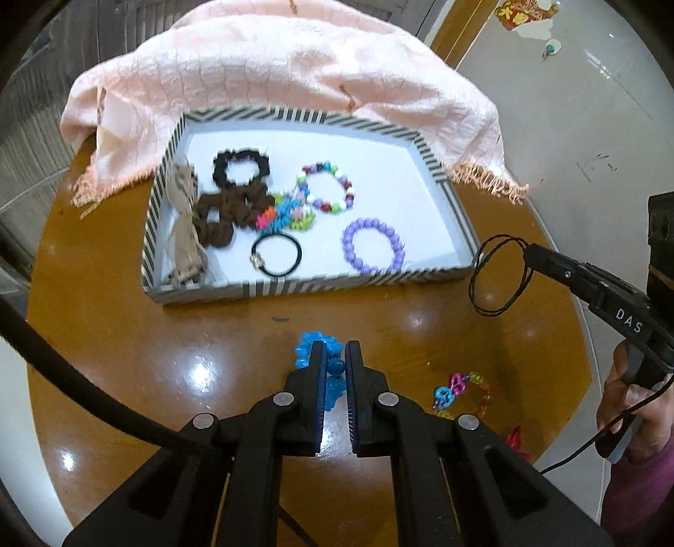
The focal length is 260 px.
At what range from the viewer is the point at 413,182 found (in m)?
0.33

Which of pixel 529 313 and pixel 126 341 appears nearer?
pixel 126 341

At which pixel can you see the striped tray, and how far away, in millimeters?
(252,290), 185 millimeters

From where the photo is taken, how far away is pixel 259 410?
7.1 centimetres

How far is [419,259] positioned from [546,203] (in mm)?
425

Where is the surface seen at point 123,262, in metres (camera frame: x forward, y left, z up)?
(0.181, 0.200, 0.018)

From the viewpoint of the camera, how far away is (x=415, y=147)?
341mm

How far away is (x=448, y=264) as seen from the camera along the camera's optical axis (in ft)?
0.93

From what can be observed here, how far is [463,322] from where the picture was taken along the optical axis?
0.26 metres

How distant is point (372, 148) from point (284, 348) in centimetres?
28.8

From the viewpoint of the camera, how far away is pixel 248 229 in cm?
22.6

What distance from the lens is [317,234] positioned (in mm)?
246

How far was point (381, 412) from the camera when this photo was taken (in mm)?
74

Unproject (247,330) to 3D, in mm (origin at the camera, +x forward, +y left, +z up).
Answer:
(195, 71, -38)

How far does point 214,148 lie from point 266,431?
301 mm

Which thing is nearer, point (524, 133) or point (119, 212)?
point (119, 212)

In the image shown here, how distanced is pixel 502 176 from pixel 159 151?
60.0cm

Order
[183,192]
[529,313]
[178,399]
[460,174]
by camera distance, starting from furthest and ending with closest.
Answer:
[460,174] > [529,313] > [183,192] > [178,399]
